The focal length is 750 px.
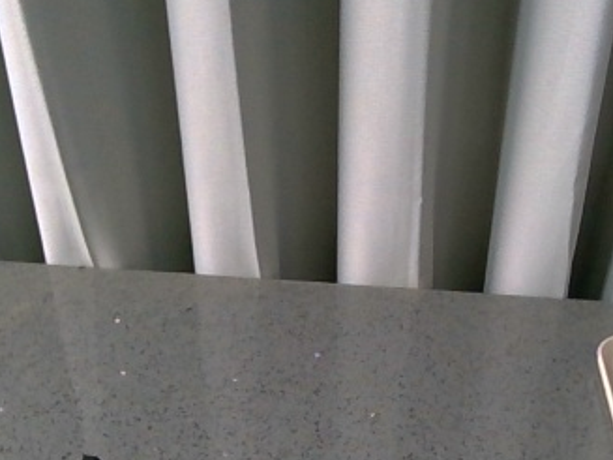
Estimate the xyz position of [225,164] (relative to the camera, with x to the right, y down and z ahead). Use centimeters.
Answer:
(-6.4, -5.1, 62.0)

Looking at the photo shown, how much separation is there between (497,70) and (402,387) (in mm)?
262

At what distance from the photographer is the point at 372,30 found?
0.56 meters

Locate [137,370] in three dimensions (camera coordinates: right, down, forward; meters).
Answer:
(-0.123, 0.103, 0.545)

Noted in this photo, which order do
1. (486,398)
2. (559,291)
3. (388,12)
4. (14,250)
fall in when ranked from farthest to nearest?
(14,250) → (559,291) → (388,12) → (486,398)

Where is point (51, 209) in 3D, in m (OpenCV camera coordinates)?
(-0.220, -0.016, 0.664)

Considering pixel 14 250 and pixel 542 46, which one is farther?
pixel 14 250

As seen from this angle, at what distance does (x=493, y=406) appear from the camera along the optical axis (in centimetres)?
50.1

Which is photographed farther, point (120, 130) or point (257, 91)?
point (120, 130)

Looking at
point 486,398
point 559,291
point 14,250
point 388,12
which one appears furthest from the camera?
point 14,250

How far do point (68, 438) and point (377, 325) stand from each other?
0.828ft

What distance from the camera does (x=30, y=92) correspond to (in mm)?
601

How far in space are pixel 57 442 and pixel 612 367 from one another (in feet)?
1.30

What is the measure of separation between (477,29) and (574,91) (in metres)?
0.09

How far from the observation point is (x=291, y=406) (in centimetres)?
50.3

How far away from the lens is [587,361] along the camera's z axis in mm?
550

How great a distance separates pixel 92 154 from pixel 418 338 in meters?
0.31

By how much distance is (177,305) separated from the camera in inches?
24.94

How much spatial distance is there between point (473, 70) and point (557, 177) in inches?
4.19

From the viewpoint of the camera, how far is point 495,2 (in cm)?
57.5

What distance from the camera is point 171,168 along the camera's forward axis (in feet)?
2.28

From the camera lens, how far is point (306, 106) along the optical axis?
2.077 ft

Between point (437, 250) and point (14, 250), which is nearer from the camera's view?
point (437, 250)
